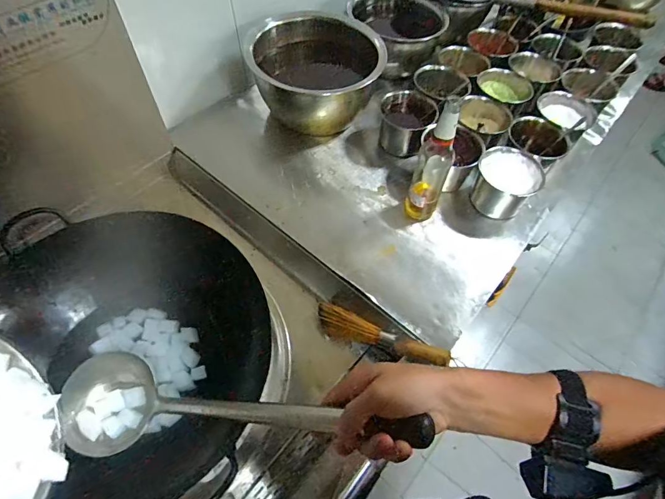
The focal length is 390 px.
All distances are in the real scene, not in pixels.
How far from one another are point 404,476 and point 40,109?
126.1 centimetres

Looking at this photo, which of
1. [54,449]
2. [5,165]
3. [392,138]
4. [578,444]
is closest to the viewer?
[578,444]

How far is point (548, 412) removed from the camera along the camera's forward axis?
32.8 cm

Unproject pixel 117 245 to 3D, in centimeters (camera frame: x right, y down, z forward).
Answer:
(-35.5, -0.7, 67.2)

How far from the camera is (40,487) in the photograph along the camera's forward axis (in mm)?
424

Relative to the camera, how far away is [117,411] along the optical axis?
0.521 meters

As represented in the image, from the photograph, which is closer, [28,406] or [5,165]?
[28,406]

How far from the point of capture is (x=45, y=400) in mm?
479

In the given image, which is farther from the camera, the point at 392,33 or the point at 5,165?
the point at 392,33

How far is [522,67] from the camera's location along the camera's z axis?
94.2 cm

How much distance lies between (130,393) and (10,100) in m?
0.446

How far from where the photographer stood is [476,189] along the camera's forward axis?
0.802 meters

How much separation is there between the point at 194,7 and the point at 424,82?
539mm

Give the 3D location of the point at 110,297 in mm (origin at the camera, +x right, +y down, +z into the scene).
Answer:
(-365, 79, 670)

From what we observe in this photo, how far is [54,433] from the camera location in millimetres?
461

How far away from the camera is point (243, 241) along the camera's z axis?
2.692 feet

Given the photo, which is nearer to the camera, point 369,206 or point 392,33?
point 369,206

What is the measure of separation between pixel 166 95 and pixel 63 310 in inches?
21.10

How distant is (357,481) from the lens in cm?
58.0

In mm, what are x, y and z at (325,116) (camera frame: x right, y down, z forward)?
(-12, -291, 867)

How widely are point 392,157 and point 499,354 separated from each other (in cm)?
85.9

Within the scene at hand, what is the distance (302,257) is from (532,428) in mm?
498

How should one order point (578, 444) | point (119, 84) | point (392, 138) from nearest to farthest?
point (578, 444) < point (119, 84) < point (392, 138)
